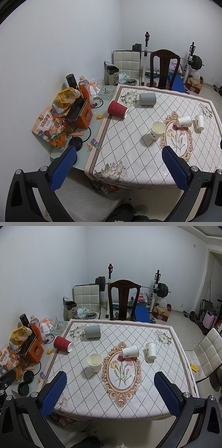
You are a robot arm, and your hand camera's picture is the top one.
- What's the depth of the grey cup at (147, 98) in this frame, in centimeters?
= 64.6
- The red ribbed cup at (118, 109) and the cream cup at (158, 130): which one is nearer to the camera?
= cream cup
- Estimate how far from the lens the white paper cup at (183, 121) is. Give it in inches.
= 19.9
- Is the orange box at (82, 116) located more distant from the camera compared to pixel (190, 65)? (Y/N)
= N
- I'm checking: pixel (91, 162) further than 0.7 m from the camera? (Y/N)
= N
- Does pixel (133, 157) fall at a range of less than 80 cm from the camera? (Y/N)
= Y
